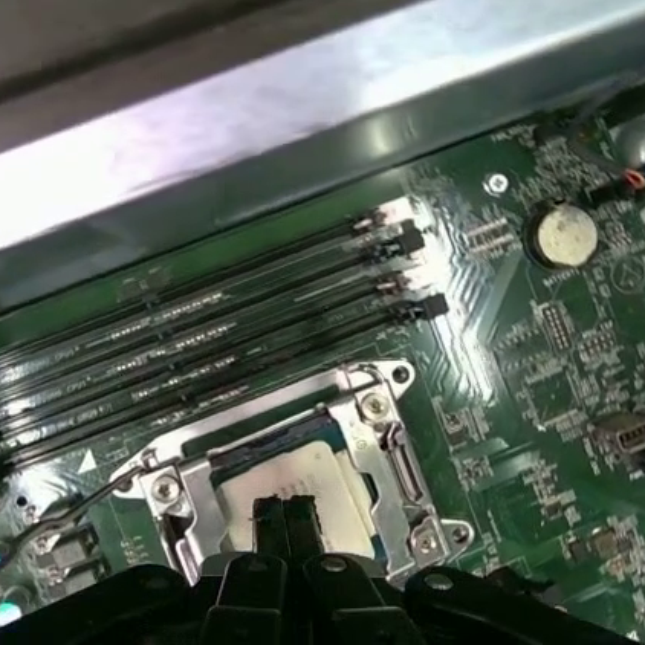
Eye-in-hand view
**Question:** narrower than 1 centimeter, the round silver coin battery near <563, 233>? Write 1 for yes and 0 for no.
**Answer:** 0

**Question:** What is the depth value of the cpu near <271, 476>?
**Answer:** 18.4 centimeters.

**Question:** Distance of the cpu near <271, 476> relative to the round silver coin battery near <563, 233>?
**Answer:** 12.1 centimeters.

